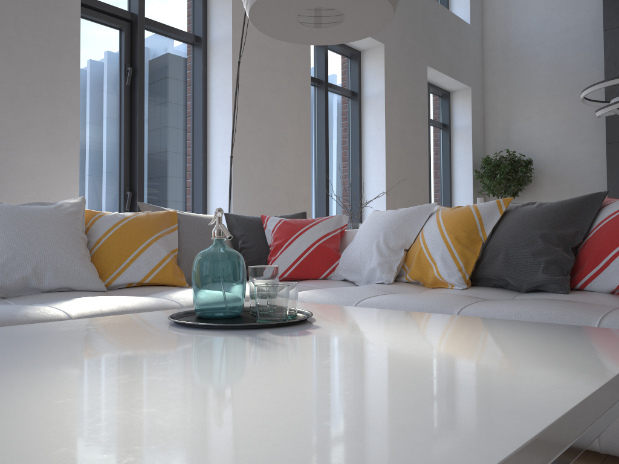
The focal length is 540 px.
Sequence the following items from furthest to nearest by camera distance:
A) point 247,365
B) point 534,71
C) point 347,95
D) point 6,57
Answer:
point 534,71 → point 347,95 → point 6,57 → point 247,365

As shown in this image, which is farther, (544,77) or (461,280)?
(544,77)

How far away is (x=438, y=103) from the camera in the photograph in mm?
8187

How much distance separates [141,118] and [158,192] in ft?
2.05

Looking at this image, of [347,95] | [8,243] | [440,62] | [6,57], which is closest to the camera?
[8,243]

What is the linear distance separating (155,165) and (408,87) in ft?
11.6

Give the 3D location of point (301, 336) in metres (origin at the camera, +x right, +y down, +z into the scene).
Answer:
(-0.02, 0.19, 1.00)

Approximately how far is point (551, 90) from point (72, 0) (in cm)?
651

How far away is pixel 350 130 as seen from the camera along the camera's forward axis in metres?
6.51

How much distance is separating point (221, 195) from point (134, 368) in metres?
3.92

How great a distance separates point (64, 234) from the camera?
2276mm

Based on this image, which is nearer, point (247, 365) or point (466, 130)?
point (247, 365)

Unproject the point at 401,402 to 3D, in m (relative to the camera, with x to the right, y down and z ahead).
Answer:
(0.10, 0.18, 0.57)

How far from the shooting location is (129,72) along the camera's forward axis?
421cm

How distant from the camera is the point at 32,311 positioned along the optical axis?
1639mm

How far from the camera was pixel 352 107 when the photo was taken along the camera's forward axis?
650 cm

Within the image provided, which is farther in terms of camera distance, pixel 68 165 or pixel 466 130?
pixel 466 130

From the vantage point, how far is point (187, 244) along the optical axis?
2764 mm

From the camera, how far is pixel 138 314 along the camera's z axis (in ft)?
4.44

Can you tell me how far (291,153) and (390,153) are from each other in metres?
1.71

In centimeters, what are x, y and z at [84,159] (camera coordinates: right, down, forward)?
(-169, -54, 404)

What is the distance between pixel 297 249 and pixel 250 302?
5.42 feet

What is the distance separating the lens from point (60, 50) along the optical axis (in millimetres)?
3455
